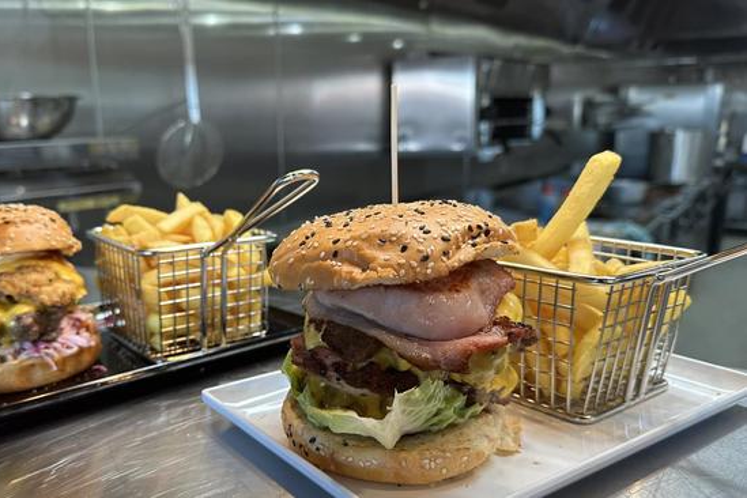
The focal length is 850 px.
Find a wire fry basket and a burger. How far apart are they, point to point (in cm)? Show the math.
Wire fry basket: pixel (603, 329), depth ≈ 43.4 cm
Burger: pixel (400, 342), depth ≈ 39.5 cm
Offset across the image ≈ 10.8 cm
Depth offset = 43.4 - 39.5 = 3.9 cm
Total distance = sqrt(offset across the image^2 + depth offset^2) = sqrt(10.8^2 + 3.9^2) = 11.5 cm
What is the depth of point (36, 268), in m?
0.52
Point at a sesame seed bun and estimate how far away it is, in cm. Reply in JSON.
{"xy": [388, 246], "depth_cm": 39.4}
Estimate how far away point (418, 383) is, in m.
0.39
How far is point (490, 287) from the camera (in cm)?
41.9
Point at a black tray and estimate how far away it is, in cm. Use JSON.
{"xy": [83, 383], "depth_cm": 49.3}
